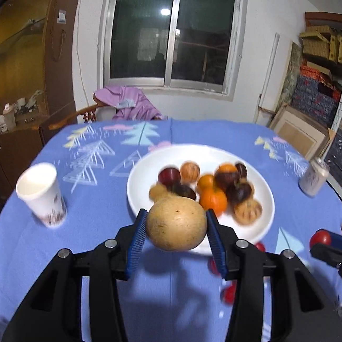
> Say which is nearer to the lens: the spot at pixel 132,65 or the spot at pixel 149,263.
spot at pixel 149,263
> I need the actual distance from the spot at pixel 96,171 to the pale can seen at 312,180, not the on-screen one. I need it in cm. Leave out the unit.
51.0
> what is distance of the pink garment seen at 126,102 to the camera
I need it in cm. Leave out the unit.
94.1
> how far away is the white plate seen at 136,189 from the camera in this shot
I need it in cm. Leave out the unit.
25.7
